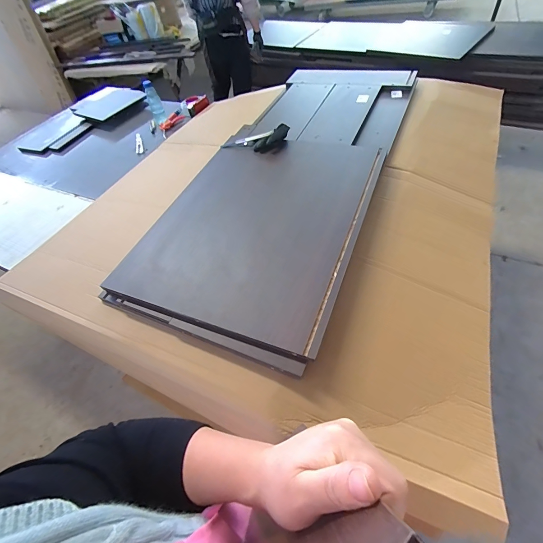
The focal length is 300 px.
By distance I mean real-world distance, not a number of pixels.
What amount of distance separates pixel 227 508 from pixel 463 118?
5.014 ft

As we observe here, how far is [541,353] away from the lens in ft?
4.517

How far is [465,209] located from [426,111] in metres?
0.610

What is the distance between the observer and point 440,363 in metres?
0.658

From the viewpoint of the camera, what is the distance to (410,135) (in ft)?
3.856

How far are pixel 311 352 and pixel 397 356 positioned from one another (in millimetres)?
211

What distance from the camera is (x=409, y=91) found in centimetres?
137.4

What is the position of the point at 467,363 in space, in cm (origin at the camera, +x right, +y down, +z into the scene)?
(42.9, 20.1, 66.3)

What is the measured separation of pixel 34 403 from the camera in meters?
1.549

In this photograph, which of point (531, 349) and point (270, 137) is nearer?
point (270, 137)

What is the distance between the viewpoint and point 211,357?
26.71 inches

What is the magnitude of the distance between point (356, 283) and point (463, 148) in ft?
2.651

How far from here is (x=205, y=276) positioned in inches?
29.29

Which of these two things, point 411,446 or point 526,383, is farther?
point 526,383

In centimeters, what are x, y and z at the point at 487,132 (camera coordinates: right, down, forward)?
(85.1, -54.8, 119.3)

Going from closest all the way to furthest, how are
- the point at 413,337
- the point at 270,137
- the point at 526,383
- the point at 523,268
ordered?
the point at 413,337, the point at 270,137, the point at 526,383, the point at 523,268

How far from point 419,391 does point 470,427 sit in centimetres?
10.1

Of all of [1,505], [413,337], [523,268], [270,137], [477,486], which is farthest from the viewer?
[523,268]

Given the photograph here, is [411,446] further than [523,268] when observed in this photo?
No

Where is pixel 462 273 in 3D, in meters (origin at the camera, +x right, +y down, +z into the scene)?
(0.507, 0.004, 0.806)

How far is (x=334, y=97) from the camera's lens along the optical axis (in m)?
1.428

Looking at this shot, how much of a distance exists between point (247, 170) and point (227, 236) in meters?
0.325

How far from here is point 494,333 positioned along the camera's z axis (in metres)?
1.503
